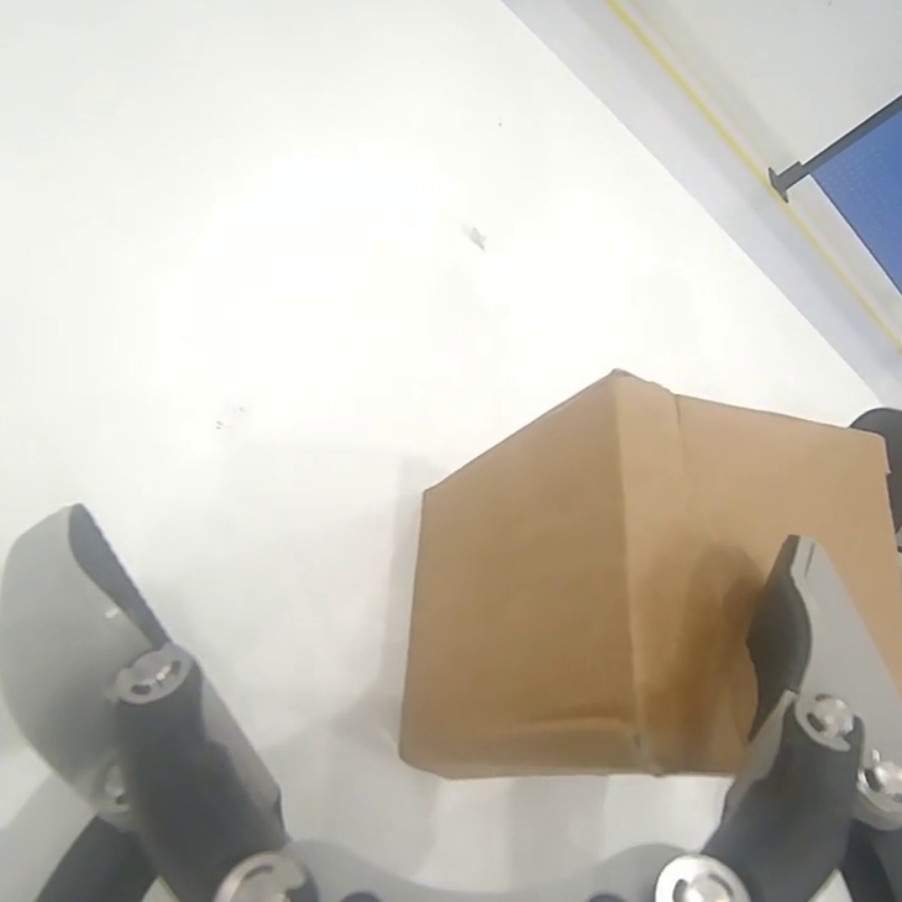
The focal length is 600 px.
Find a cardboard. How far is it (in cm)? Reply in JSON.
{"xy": [596, 561], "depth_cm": 11.4}
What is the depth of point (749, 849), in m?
0.07
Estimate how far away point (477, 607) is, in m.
0.14
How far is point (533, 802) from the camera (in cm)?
17.3
